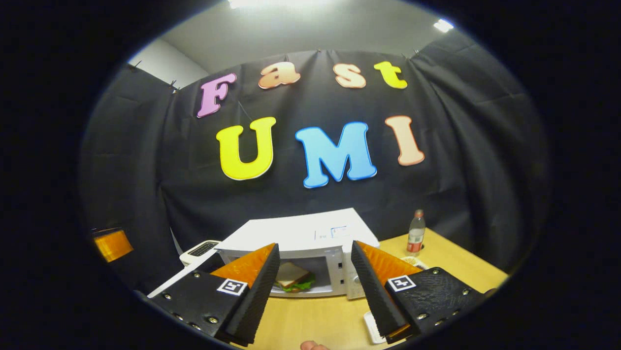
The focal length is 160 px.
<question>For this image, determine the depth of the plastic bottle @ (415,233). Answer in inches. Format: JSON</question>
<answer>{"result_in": 17.6}</answer>
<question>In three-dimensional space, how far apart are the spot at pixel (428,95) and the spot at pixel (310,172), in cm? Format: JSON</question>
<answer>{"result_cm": 95.9}</answer>
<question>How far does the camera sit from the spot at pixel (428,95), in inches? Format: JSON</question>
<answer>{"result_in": 26.7}</answer>
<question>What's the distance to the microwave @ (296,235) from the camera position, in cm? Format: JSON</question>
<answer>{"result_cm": 40.1}</answer>
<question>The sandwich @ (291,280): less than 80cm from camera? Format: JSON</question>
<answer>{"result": true}</answer>
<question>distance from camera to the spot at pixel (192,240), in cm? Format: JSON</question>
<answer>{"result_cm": 58.2}</answer>
